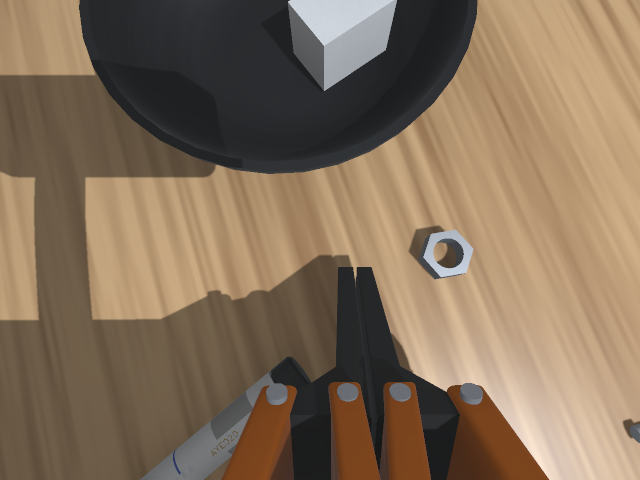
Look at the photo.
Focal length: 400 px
Q: Which one's further back, the marker @ (x=223, y=430) or the surface at (x=403, y=236)?
A: The surface at (x=403, y=236)
Q: Depth estimate for the bowl @ (x=259, y=81), please.
A: 16.5 centimeters
Q: How far is the bowl @ (x=259, y=81) located from the surface at (x=471, y=350)?
A: 13.3 centimeters
Q: Would you say the nut @ (x=455, y=244) or the surface at (x=597, y=10) is farther from the camera?
A: The surface at (x=597, y=10)
Q: From this vantage point, how far off is the block @ (x=339, y=35)?
A: 13.5 centimeters
